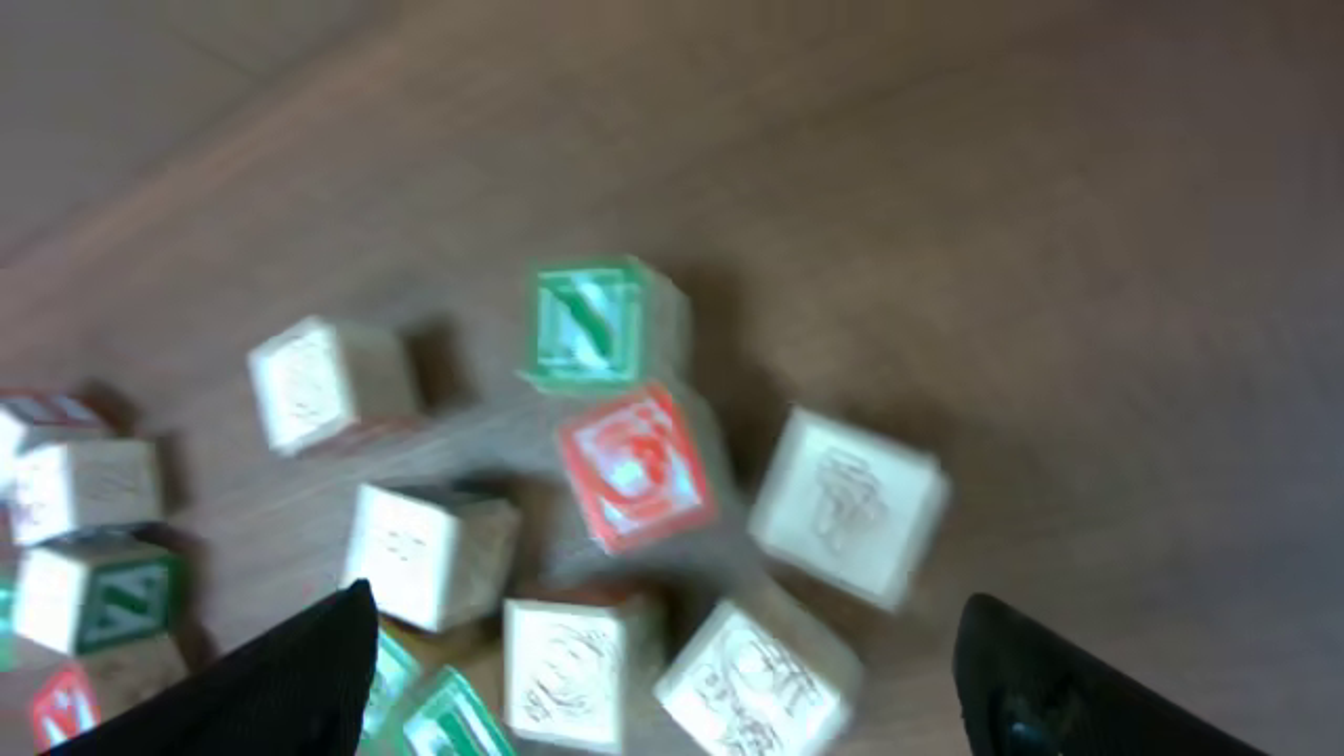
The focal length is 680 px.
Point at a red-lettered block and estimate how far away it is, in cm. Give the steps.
Pixel: (641, 448)
Edges: (619, 397), (673, 534)
Size in the image = √((673 − 619)² + (534 − 397)²) = 147 px
True size ≈ 3.4 cm
Depth = focal length × true size ÷ size in the image = 680 × 3.4 ÷ 147 = 15.7 cm
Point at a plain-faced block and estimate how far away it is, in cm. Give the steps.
Pixel: (435, 534)
Edges: (352, 543), (506, 572)
Size in the image = √((506 − 352)² + (572 − 543)²) = 157 px
True size ≈ 4.2 cm
Depth = focal length × true size ÷ size in the image = 680 × 4.2 ÷ 157 = 18.2 cm
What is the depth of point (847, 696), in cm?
14.2
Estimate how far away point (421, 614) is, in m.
0.173
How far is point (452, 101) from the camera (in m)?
0.220
